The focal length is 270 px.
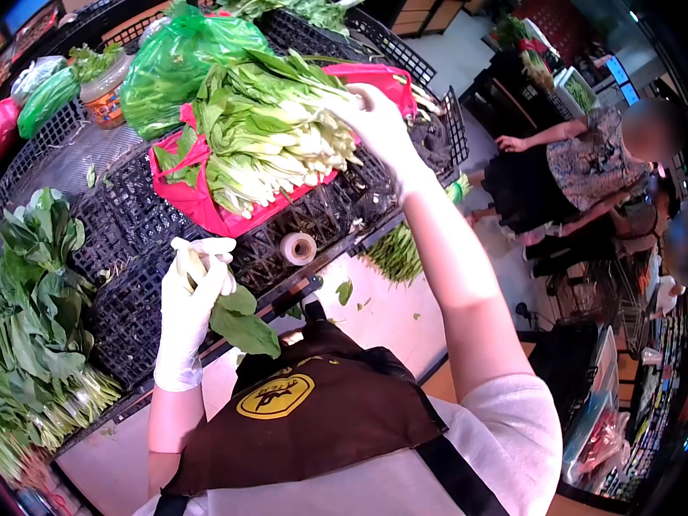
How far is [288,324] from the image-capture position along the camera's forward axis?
125.3 centimetres

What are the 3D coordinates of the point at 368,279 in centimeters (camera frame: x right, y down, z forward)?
(13.3, 11.4, 140.2)

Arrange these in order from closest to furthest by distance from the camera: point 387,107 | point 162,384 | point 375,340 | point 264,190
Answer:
point 162,384, point 387,107, point 264,190, point 375,340

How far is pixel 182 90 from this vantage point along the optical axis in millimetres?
318

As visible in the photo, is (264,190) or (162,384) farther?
(264,190)

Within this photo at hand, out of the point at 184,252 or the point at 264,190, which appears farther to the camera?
the point at 264,190

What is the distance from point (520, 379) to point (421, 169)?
248mm

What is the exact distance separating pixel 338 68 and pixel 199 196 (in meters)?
0.40

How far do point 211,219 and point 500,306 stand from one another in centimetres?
45.3

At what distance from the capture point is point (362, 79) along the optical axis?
52.1 cm

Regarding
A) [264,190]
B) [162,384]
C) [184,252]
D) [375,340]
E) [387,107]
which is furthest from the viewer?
[375,340]

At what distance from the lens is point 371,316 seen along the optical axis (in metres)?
1.36

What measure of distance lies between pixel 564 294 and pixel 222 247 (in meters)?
2.85

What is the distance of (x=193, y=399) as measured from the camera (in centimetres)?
24.1

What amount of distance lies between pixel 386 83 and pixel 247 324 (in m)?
0.59

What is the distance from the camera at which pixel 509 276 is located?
5.891 feet

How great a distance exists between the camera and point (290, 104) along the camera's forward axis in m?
0.33

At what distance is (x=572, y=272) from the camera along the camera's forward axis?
182.3cm

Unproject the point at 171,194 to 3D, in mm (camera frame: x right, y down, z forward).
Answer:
(-301, -113, 383)

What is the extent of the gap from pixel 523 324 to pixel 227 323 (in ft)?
6.61

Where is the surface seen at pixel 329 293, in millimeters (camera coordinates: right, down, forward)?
(-75, 180, 1340)

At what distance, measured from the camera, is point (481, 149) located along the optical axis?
6.230ft
